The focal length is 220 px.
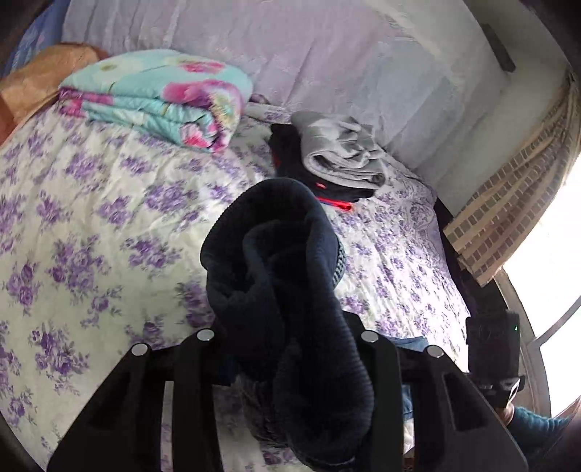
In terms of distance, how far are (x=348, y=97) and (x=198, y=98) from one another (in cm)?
58.5

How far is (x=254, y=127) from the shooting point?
60.6cm

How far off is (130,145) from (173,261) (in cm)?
24.5

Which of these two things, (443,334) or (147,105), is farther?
(443,334)

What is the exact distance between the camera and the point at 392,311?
39.5 centimetres

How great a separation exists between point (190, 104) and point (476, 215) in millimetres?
1078

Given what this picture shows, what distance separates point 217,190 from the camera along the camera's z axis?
33.7 cm

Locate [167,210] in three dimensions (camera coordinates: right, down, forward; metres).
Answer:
(-0.156, -0.038, 0.262)

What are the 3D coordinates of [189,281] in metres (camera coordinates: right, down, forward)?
(-0.104, 0.044, 0.217)

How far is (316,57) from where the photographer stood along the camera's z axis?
0.577m

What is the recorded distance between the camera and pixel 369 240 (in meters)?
0.542

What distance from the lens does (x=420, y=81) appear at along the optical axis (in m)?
0.613

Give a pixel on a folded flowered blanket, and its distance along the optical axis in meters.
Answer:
[160,94], 0.300 meters

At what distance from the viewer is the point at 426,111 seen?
707 mm

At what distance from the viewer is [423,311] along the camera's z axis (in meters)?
0.468

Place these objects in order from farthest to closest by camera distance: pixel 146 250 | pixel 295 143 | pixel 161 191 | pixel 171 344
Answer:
pixel 295 143, pixel 161 191, pixel 146 250, pixel 171 344

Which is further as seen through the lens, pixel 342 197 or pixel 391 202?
pixel 391 202

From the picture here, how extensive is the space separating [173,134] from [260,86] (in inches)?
18.80
